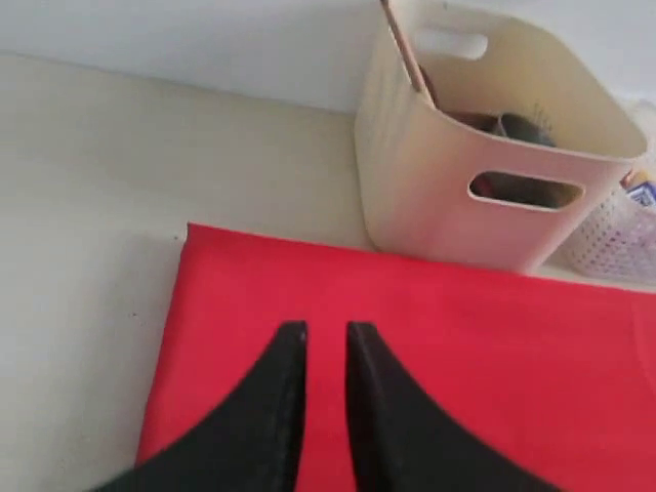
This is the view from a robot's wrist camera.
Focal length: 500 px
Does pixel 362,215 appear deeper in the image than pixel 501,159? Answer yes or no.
yes
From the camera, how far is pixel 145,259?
35.7 centimetres from the camera.
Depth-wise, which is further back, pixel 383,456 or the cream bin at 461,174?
The cream bin at 461,174 is deeper.
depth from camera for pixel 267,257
Somewhere near 36.0 centimetres.
